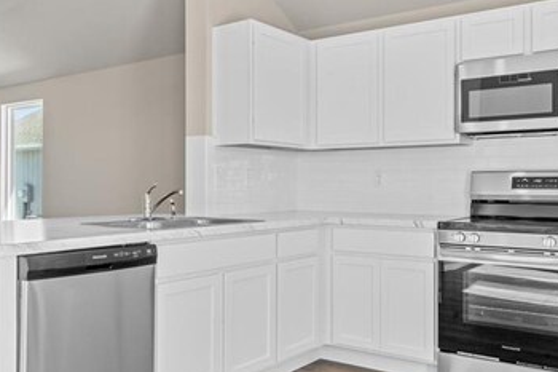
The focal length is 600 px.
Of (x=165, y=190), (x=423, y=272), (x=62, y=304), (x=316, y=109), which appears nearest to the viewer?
(x=62, y=304)

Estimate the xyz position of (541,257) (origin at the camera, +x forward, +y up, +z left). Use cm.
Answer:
(313, -37, -133)

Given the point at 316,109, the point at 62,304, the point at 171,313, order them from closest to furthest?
the point at 62,304
the point at 171,313
the point at 316,109

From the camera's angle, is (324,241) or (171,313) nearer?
(171,313)

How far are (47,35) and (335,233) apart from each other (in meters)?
3.98

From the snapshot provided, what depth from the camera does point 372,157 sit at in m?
4.46

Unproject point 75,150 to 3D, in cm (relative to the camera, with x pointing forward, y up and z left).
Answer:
(685, 40, 233)

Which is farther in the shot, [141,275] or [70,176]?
[70,176]

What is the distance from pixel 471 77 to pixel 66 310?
268 cm

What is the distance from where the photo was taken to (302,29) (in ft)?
15.6

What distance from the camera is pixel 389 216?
13.0ft

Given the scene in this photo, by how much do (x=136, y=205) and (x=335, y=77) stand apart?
2.92 meters

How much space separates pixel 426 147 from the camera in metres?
4.18

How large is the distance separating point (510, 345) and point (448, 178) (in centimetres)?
127

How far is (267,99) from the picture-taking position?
396 centimetres

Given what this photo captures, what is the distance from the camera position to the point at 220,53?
12.8 ft

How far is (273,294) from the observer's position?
3.45 m

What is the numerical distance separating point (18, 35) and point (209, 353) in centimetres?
468

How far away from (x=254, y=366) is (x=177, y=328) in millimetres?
662

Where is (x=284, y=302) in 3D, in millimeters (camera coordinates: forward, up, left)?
(3541, -681, -30)

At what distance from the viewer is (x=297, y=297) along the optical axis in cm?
365

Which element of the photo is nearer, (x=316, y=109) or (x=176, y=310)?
(x=176, y=310)

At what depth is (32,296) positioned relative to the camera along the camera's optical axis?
2.15 metres
